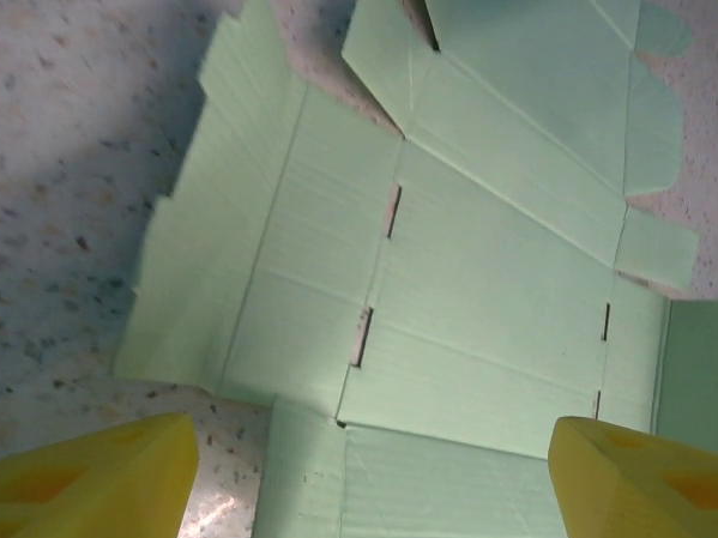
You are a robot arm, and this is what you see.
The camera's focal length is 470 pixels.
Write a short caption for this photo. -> Unfolded pale green cardboard box
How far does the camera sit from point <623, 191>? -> 254 mm
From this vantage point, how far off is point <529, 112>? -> 212 mm
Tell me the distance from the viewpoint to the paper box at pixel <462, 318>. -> 178 mm
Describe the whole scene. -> A pale green cardboard box lies unfolded, with its flaps, creases and slots showing. It rests on a light speckled surface. Two yellow gripper fingers reach in from the lower corners.
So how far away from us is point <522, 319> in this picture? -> 198 mm
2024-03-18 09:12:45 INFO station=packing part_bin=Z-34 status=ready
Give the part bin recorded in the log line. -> The part bin is Z-34.
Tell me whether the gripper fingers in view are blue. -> No, the gripper fingers are yellow.
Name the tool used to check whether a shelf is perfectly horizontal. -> A spirit level
